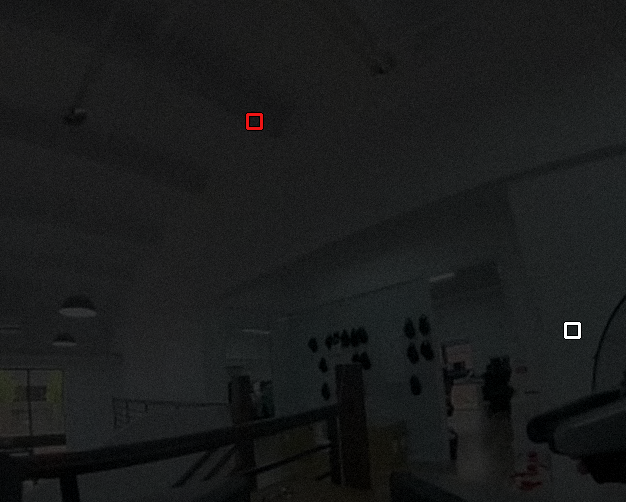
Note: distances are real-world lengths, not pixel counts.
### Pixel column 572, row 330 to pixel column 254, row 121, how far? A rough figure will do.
289 centimetres.

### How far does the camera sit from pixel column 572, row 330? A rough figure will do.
110 centimetres.

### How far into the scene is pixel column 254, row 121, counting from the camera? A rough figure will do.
277 centimetres.

